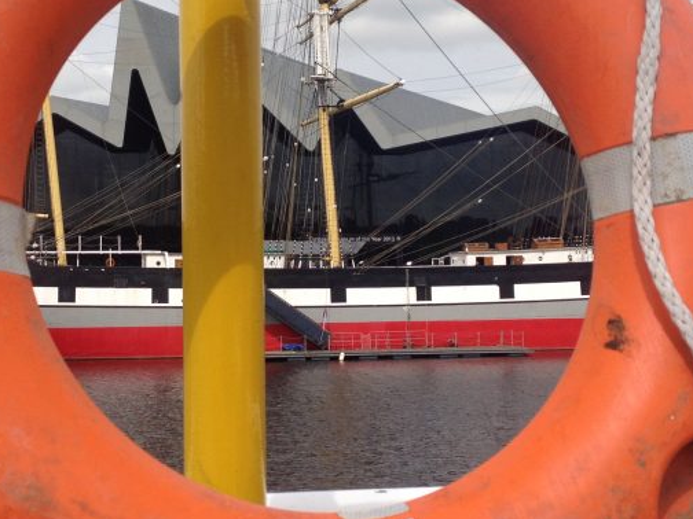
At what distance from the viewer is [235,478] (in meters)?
1.67

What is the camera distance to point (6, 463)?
1276 millimetres

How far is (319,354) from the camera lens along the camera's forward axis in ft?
88.5

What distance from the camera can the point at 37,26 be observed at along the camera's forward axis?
1.41 meters

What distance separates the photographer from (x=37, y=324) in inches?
56.0

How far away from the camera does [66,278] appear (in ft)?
87.1

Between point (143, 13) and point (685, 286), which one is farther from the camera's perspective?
point (143, 13)

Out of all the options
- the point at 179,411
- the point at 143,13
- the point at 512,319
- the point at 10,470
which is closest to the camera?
the point at 10,470

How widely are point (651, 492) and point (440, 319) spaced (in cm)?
2736

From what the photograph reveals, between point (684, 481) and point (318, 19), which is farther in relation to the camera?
point (318, 19)

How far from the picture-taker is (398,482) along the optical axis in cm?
1073

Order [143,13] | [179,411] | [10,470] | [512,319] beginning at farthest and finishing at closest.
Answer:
[143,13] → [512,319] → [179,411] → [10,470]

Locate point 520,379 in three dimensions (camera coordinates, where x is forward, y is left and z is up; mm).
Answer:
(21594, -3633, -2518)

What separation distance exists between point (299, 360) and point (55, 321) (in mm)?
6416

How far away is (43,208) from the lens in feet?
125

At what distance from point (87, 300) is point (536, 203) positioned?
63.3 feet

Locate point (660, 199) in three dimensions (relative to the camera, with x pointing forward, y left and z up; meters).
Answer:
(1.54, -0.47, 0.09)

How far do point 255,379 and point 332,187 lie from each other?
2850cm

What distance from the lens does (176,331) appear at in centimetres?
2686

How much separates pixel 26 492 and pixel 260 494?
0.51 m

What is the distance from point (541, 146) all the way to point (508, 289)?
11634mm

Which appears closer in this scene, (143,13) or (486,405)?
(486,405)

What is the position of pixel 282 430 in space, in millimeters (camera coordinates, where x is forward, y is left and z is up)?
(14862, 932, -2483)
